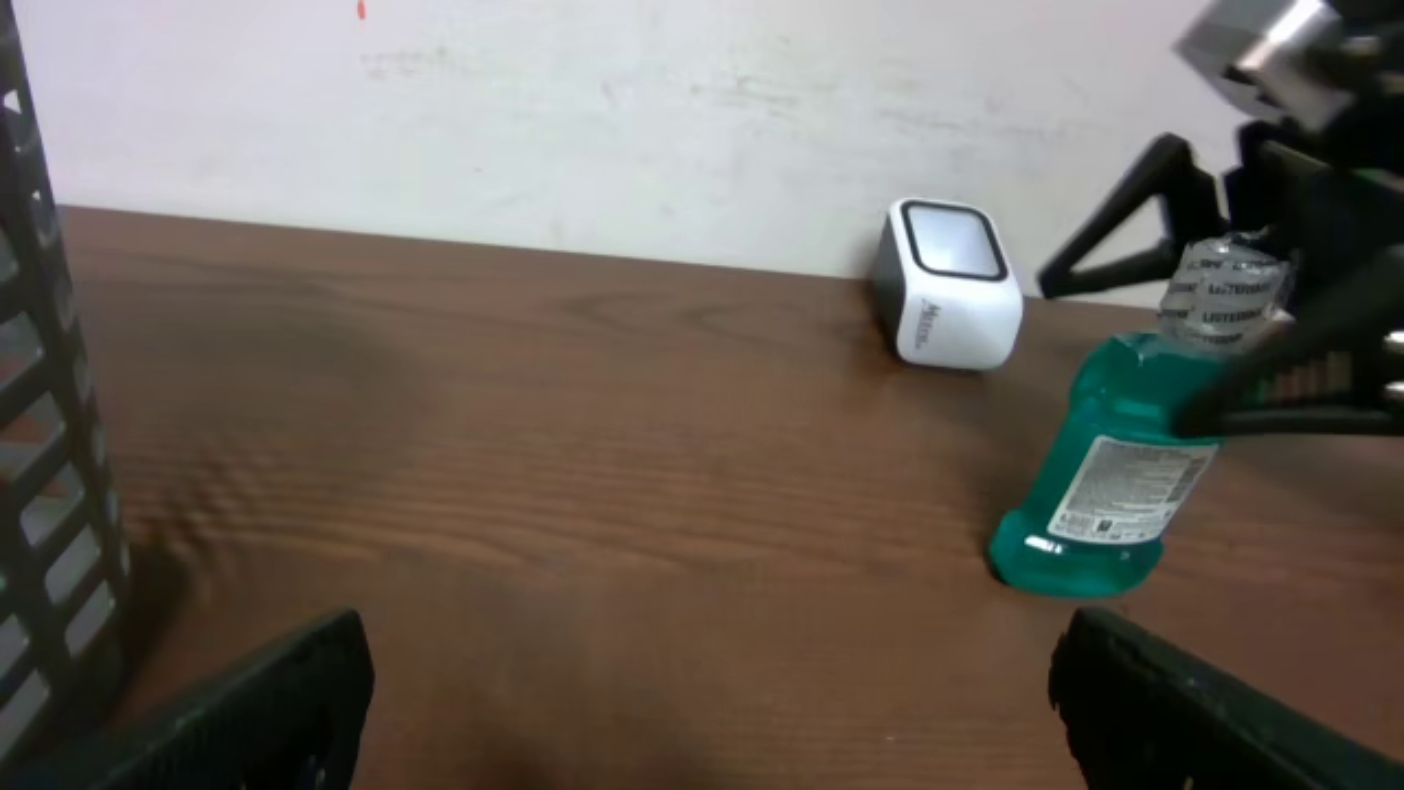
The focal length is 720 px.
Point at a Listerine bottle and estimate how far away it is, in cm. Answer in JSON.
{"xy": [1076, 547], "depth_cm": 32.6}
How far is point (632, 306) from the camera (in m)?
0.54
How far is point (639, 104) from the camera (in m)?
0.54
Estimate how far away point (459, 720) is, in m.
0.26
